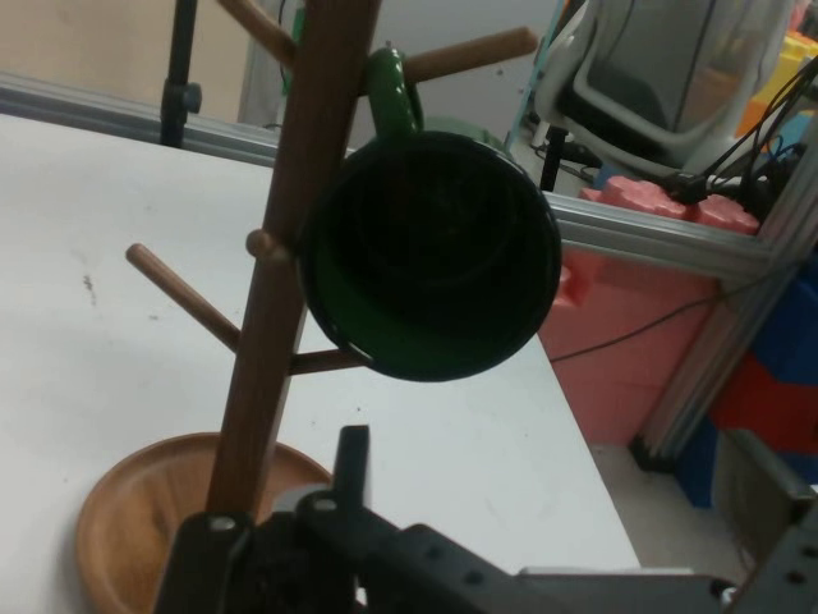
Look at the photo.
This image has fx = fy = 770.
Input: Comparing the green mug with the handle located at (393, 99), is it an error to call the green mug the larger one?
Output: no
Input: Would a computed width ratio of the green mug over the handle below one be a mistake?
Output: yes
